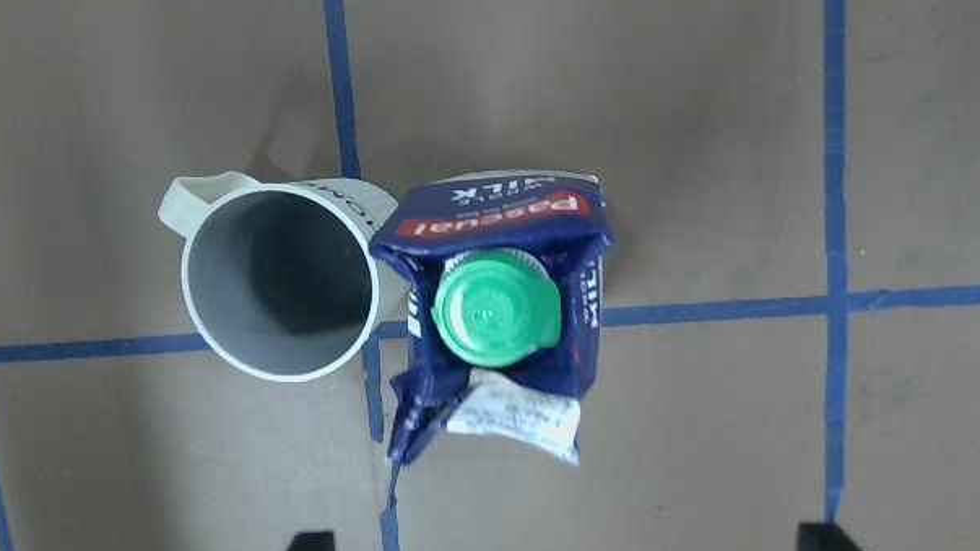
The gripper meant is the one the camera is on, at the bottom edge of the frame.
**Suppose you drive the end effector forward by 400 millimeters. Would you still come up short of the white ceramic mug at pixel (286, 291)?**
No

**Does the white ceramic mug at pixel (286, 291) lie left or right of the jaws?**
Left

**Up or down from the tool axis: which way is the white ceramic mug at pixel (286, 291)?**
Up

